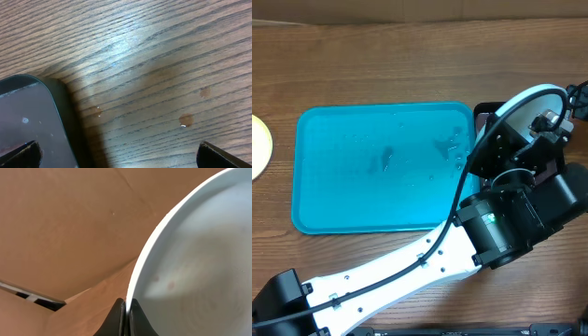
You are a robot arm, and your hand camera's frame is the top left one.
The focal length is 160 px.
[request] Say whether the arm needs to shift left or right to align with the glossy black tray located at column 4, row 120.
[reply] left
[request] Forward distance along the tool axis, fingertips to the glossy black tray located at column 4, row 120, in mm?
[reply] approx. 75 millimetres
